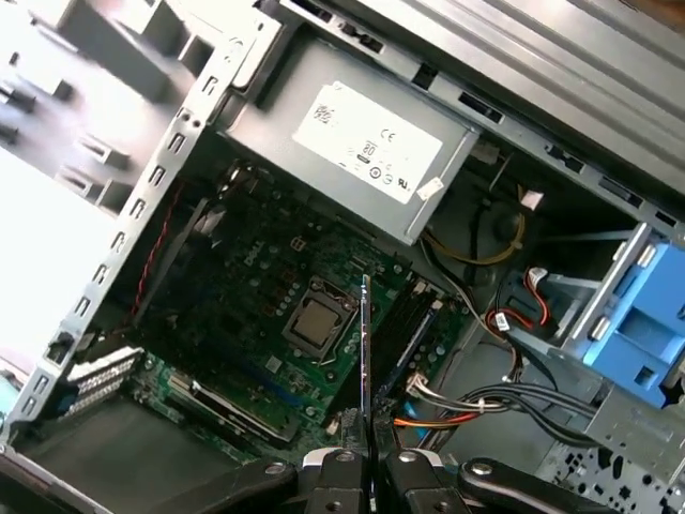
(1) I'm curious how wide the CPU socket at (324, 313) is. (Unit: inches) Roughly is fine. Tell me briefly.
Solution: A gripper closing on the CPU socket at (324, 313) needs an opening of about 2 inches.
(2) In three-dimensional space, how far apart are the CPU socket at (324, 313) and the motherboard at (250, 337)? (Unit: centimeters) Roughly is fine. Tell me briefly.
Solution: The CPU socket at (324, 313) and the motherboard at (250, 337) sit about 7 centimeters from each other.
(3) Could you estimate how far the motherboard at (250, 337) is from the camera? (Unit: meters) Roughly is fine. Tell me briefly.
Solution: Seen from the camera, the motherboard at (250, 337) lies at a depth of 0.40 meters.
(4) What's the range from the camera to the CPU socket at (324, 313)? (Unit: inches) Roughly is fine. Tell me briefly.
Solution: From the lens, the CPU socket at (324, 313) is about 15 inches away.
